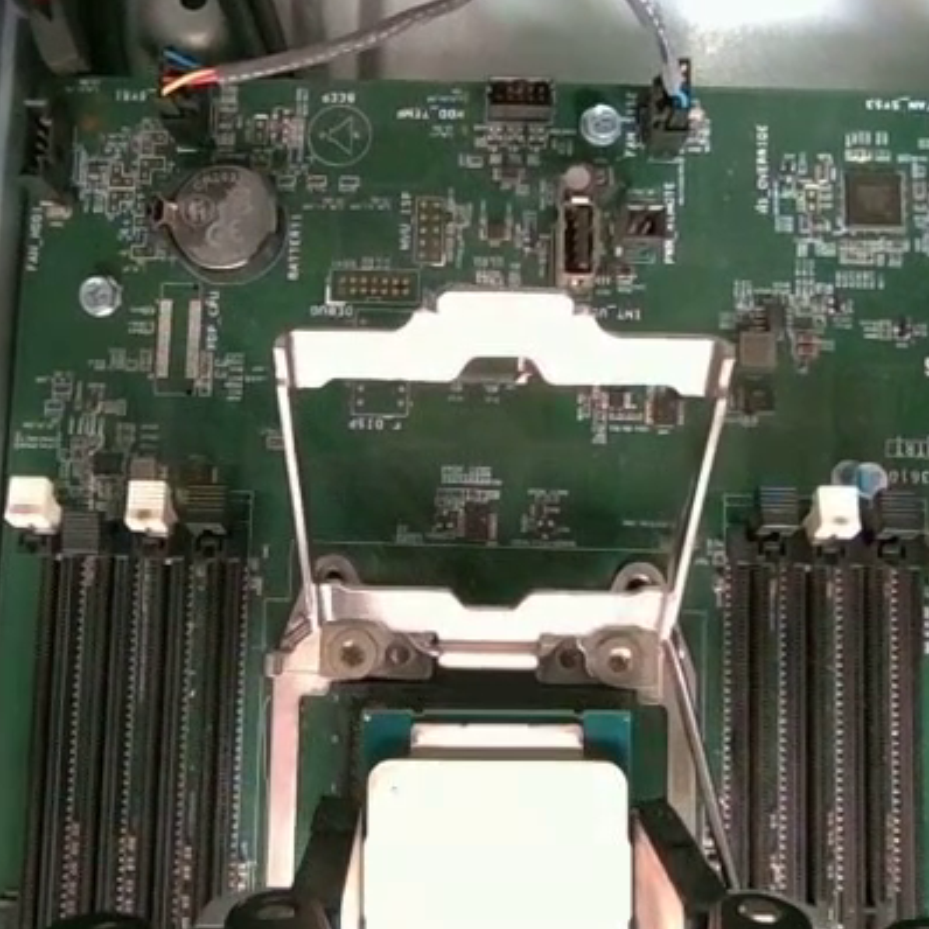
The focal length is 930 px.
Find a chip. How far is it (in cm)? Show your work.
Pixel: (871, 190)
Edge pixels: (872, 169), (872, 229)
Size in the image = 229 - 169 = 60 px
True size ≈ 1.2 cm
Distance = focal length * true size / size in the image = 930 * 1.2 / 60 = 18.6 cm
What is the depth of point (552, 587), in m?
0.171
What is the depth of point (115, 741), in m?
0.163
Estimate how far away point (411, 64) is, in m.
0.193
